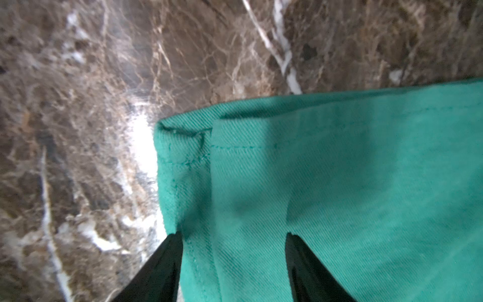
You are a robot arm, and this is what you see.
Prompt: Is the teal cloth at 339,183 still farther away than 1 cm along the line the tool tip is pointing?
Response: Yes.

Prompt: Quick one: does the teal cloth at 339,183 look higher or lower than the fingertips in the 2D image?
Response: In the 2D image, the teal cloth at 339,183 appears higher than the fingertips.

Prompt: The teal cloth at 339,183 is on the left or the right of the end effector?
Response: Easy: right.

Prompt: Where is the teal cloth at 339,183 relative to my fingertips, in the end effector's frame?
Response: Go 6.3 cm right, 2.2 cm up and 2.2 cm forward.

